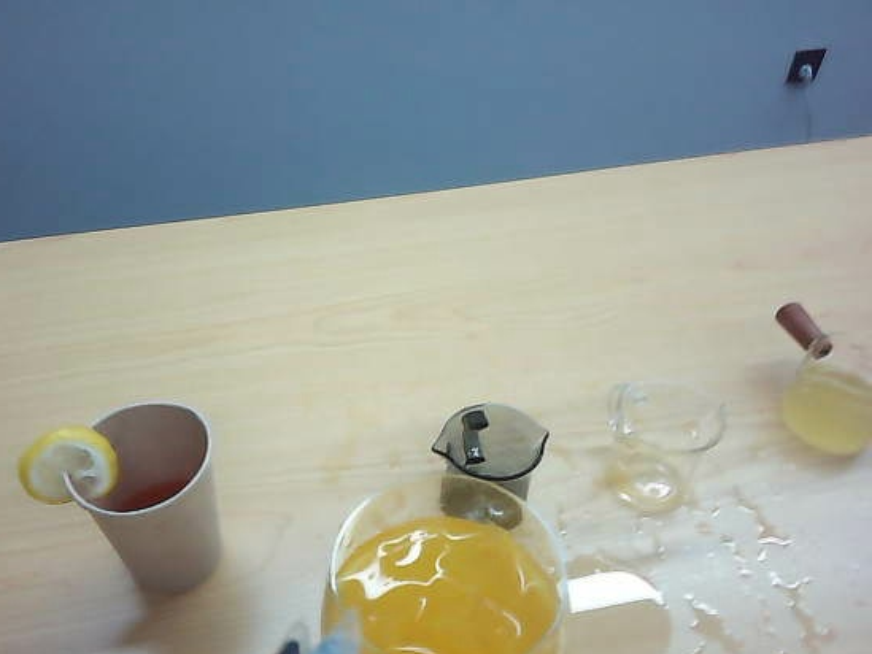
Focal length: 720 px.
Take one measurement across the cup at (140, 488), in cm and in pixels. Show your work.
Physical size ≈ 10.3 cm
Endpoints: (133, 405), (150, 587)
Size in the image = √((150 − 133)² + (587 − 405)²) = 183 px
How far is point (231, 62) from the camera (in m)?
1.62
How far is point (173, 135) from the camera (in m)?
1.72
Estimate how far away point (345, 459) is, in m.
0.49
